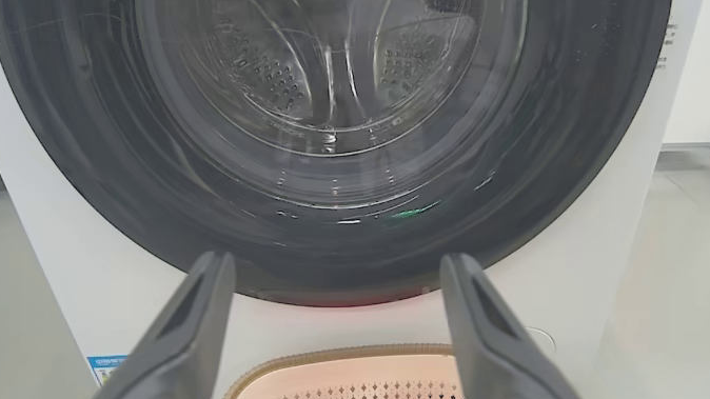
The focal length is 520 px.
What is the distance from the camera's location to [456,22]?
415 mm

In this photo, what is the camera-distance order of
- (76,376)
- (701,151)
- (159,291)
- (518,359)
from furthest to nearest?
(701,151) > (76,376) > (159,291) > (518,359)

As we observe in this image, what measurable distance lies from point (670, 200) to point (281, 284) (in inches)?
37.30

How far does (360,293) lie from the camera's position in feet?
1.523

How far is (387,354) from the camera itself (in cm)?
53.1

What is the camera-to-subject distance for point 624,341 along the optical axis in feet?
2.379

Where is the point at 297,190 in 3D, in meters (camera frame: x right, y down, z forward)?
(-0.051, -0.007, 0.466)

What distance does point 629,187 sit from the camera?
476 millimetres

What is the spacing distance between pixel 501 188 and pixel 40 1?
0.363 metres

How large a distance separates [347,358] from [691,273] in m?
0.661

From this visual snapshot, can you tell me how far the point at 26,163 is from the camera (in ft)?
1.385

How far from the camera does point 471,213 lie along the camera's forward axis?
43.6 cm

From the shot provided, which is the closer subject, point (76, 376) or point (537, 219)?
point (537, 219)

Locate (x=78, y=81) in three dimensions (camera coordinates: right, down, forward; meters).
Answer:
(-0.200, -0.085, 0.371)

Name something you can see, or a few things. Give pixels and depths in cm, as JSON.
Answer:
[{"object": "steel drum", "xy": [327, 56], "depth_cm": 44.2}]

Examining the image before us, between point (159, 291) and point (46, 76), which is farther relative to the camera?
point (159, 291)

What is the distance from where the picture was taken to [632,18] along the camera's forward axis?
1.163 ft

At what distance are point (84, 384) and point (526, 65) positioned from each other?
66.1 cm
